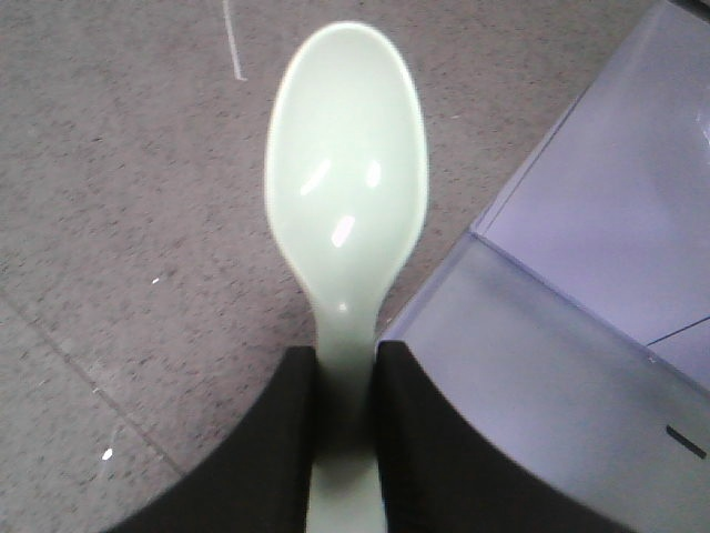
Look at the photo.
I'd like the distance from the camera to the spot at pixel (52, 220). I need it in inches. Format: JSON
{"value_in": 15}

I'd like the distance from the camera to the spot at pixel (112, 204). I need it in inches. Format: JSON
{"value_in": 16}

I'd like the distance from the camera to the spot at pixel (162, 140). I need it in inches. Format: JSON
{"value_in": 17}

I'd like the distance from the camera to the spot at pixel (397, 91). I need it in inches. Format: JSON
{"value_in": 4}

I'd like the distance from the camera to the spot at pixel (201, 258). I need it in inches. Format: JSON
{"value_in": 15}

